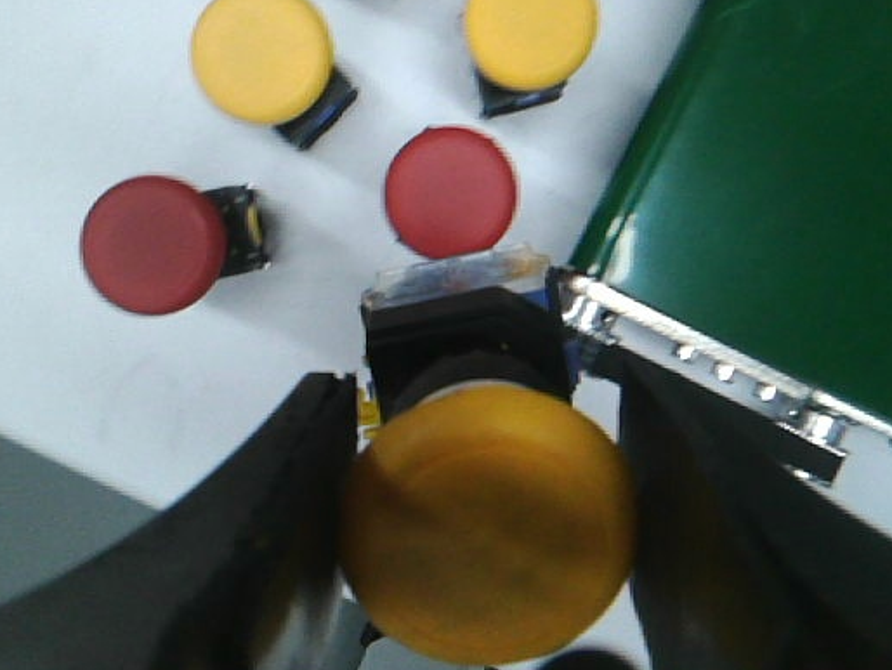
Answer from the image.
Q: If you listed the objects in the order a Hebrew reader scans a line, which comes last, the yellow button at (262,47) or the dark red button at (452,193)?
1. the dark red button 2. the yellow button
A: 2
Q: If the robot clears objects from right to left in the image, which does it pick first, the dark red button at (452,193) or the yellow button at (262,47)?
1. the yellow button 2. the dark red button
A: 2
